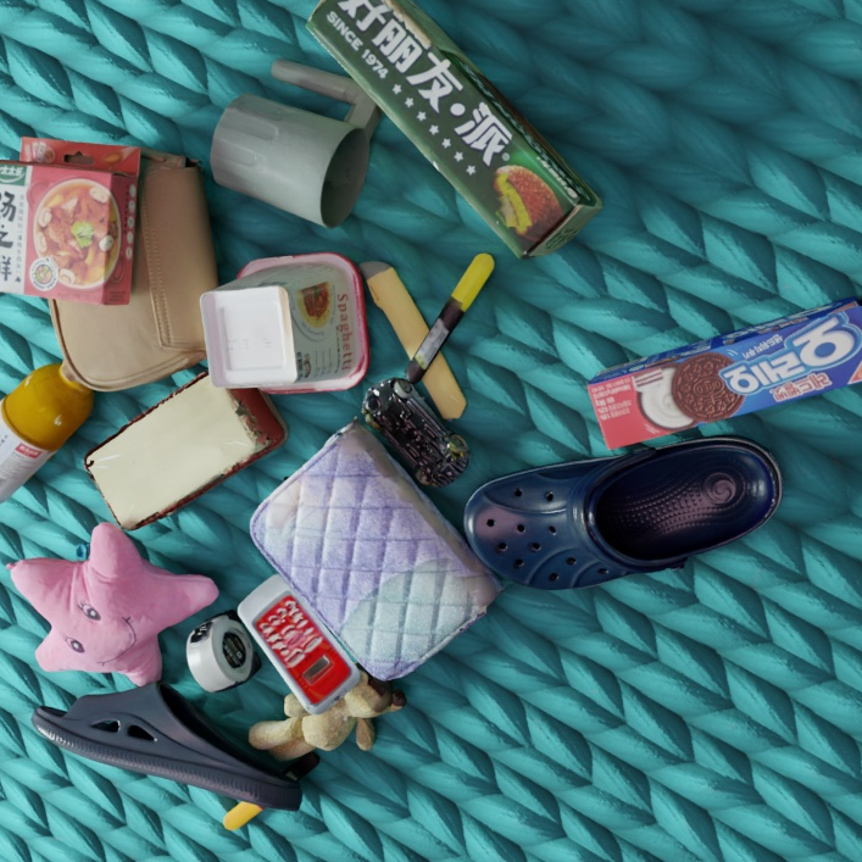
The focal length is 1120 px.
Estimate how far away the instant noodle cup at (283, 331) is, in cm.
90.8
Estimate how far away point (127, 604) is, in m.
0.992
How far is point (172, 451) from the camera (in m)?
0.945
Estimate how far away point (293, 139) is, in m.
0.863
